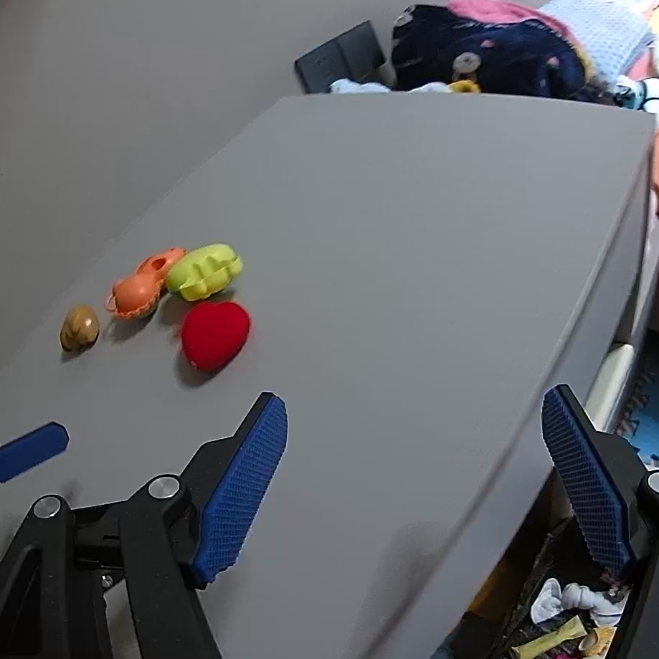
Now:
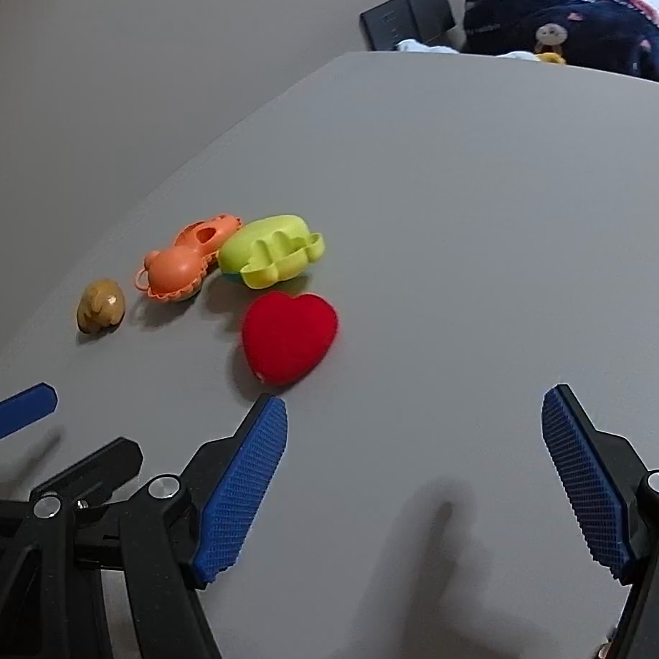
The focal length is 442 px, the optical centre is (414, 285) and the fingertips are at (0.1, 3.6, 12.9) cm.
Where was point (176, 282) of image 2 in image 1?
[136, 302]
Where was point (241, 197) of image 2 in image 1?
[189, 232]
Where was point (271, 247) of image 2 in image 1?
[203, 268]
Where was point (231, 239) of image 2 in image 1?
[176, 265]
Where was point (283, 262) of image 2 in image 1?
[210, 278]
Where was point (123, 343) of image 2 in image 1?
[99, 357]
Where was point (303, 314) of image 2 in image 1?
[221, 316]
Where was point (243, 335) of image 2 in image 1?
[182, 339]
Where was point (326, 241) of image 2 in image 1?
[245, 261]
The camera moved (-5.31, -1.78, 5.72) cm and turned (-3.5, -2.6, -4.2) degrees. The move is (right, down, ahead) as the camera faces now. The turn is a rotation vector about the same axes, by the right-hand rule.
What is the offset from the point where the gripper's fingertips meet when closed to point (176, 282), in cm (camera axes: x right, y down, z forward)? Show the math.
In image 1: (136, 302)
Lens distortion: large, but it mostly cancels out here
Without the rotation = (136, 302) rotated by (3.5, 2.6, 4.2) degrees = (163, 256)
Parallax in y = 256 - 282 = -26 px
Pixels from centre = 256 - 285 = -29 px
Depth = (focal length * move down - pixels from centre * move ahead) / parallax = (442 * (-1.78) - (-29) * 5.72) / (-26) = (-786.76 - (-165.88)) / (-26) = -620.88 / (-26) = 23.9 cm
Right of the camera ≈ -14.4 cm
Down from the camera ≈ -0.2 cm
From the fingertips = (right, down, depth) - fingertips = (-14.4, -0.2, 23.9) - (0.1, 3.6, 12.9) = (-14.5, -3.8, 11.0) cm
Would closing now pinch that exact spot? no
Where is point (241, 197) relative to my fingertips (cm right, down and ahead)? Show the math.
In image 1: (189, 232)
Lens distortion: too large to triangulate
Estimated depth ≈ 32.5 cm
Right of the camera ≈ -13.7 cm
Down from the camera ≈ -6.9 cm
From the fingertips = (right, down, depth) - fingertips = (-13.7, -6.9, 32.5) - (0.1, 3.6, 12.9) = (-13.8, -10.5, 19.6) cm
Would closing now pinch that exact spot? no
